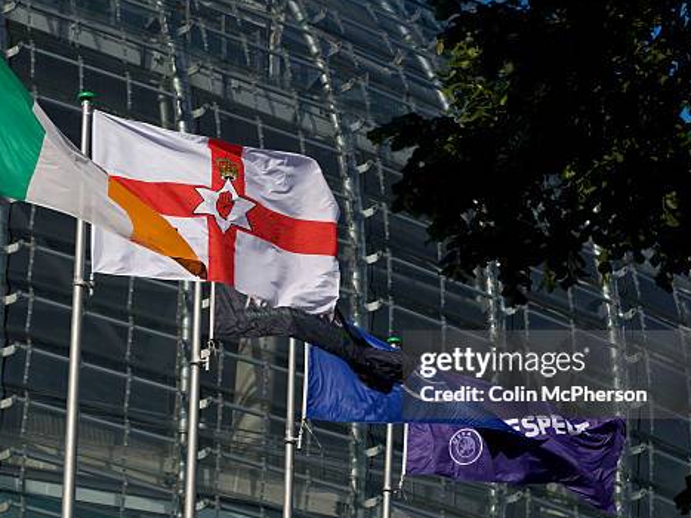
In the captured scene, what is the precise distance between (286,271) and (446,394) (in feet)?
29.3

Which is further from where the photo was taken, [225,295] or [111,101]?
[111,101]

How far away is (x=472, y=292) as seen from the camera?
191 ft

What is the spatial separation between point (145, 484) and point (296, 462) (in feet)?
13.0

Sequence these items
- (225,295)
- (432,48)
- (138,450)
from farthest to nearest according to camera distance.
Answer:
(432,48), (138,450), (225,295)

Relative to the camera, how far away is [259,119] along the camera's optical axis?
54348mm

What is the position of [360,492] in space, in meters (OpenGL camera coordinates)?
(0.33, -5.19, -52.04)

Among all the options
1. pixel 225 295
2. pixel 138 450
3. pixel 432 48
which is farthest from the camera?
pixel 432 48

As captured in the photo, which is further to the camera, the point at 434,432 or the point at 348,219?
the point at 348,219

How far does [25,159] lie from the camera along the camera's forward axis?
88.8 ft

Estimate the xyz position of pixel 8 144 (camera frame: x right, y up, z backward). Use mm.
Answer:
(-3901, 1326, -27017)

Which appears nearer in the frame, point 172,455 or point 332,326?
point 332,326

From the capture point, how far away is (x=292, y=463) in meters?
37.6

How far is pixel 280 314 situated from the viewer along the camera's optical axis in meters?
32.1

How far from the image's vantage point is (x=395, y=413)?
3859 centimetres

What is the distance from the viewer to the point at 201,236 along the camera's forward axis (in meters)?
29.9

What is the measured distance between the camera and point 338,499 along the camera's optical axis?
170 ft

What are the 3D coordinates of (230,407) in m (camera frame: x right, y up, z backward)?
(-2.47, -3.18, -50.05)

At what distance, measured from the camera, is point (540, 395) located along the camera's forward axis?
42.3 metres

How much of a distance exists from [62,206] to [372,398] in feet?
39.5

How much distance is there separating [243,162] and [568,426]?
11726 millimetres

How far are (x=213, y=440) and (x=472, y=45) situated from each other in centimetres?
2556

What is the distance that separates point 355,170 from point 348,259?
261 cm
